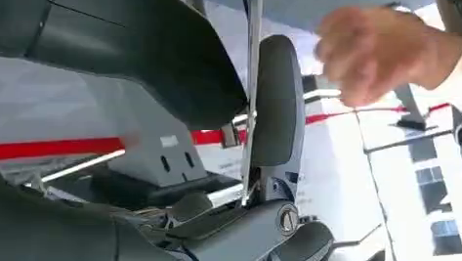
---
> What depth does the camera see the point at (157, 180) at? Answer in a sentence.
It's 119 centimetres away.
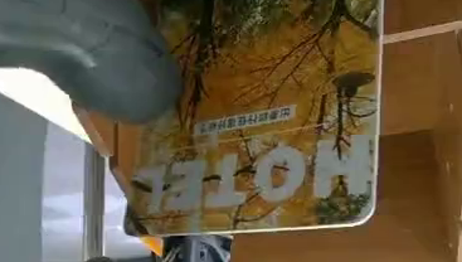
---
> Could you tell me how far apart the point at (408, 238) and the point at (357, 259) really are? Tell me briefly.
About 2 centimetres, straight-line.
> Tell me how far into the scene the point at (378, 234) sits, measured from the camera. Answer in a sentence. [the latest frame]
Its depth is about 23 centimetres.
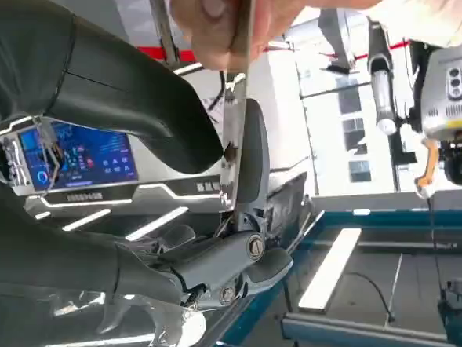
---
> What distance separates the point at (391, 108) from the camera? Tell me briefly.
Looks like 168 centimetres.
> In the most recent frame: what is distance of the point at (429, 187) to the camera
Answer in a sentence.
The depth is 163 centimetres.
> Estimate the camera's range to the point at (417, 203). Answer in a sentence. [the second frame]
That's 23 centimetres.
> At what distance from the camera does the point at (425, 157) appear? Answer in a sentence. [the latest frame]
The point at (425, 157) sits about 161 centimetres away.
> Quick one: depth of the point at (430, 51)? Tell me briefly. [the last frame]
Close to 153 centimetres.
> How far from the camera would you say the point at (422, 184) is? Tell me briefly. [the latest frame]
164 centimetres or so.
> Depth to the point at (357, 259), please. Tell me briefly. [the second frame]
Somewhere near 23 centimetres.
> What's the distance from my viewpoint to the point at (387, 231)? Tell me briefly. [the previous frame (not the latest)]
Somewhere near 23 centimetres.
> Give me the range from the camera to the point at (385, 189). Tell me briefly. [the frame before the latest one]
Estimated at 24 centimetres.
